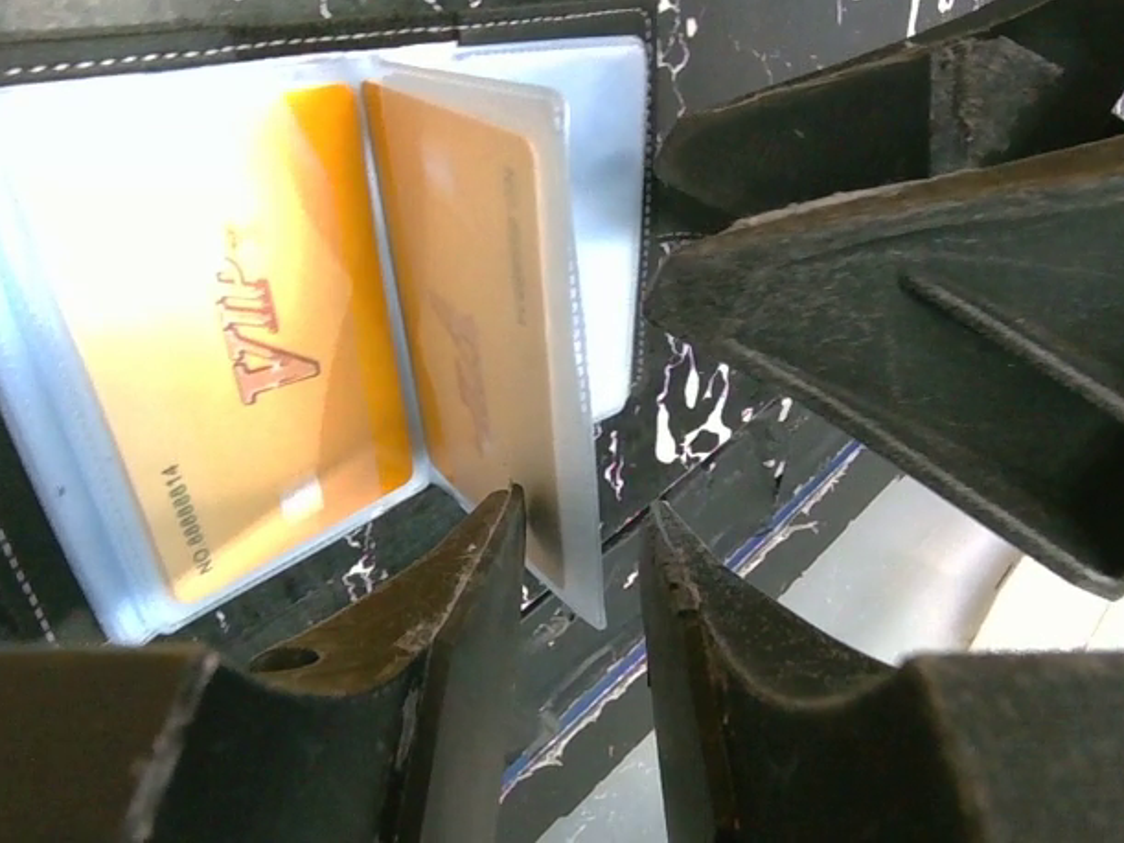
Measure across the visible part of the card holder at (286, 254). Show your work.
Real size ≈ 9.5 cm
Edge pixels: (265, 58), (285, 566)
Size in the image = sqrt((285 - 265)^2 + (566 - 58)^2) = 508 px
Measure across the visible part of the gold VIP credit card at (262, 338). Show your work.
Real size ≈ 5.2 cm
Edge pixels: (94, 390), (384, 302)
Size in the image = sqrt((384 - 94)^2 + (390 - 302)^2) = 303 px
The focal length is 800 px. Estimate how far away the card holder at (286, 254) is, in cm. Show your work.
Distance = focal length * real size / size in the image = 800 * 9.5 / 508 = 15.0 cm
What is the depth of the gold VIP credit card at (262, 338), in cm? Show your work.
Distance = focal length * real size / size in the image = 800 * 5.2 / 303 = 13.7 cm
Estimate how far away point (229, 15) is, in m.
0.127
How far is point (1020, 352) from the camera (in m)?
0.107
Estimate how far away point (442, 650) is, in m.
0.077
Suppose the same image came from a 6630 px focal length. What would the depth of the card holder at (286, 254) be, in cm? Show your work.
Distance = focal length * real size / size in the image = 6630 * 9.5 / 508 = 124.0 cm
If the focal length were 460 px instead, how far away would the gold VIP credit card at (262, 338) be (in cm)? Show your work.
Distance = focal length * real size / size in the image = 460 * 5.2 / 303 = 7.9 cm
